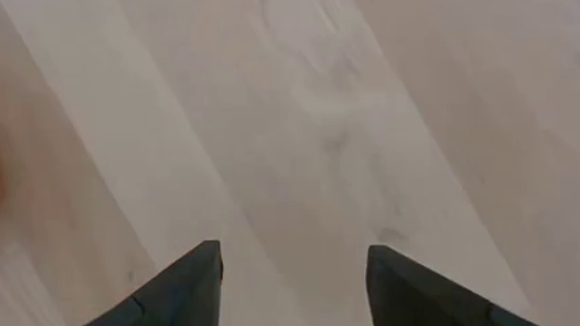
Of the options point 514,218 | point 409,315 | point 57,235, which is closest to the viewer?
point 409,315

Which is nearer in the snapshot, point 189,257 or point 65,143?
point 189,257

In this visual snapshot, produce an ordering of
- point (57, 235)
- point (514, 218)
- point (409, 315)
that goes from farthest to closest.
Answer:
point (514, 218)
point (57, 235)
point (409, 315)

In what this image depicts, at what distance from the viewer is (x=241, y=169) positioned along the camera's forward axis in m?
0.198

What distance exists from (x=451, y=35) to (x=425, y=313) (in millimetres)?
168

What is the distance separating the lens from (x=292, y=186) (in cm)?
20.0

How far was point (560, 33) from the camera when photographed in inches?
8.61

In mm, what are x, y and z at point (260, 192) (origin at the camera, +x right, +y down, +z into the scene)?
(-14, 13, 199)

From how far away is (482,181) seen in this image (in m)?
0.210

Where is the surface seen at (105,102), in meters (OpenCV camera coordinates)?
(-0.084, -0.027, 0.194)

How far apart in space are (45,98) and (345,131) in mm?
137

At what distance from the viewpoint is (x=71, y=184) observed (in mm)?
190

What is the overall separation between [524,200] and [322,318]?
0.109 m

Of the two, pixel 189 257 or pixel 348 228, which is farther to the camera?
pixel 348 228

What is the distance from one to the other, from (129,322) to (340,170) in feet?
0.491

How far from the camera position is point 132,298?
70 mm

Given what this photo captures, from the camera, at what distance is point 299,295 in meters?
0.197

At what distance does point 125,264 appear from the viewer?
19.0 cm

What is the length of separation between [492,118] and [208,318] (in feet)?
0.576

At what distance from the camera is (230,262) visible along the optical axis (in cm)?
19.5

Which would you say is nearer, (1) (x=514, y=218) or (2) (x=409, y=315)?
(2) (x=409, y=315)

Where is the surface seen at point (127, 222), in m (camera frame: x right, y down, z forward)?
(-0.073, 0.026, 0.191)
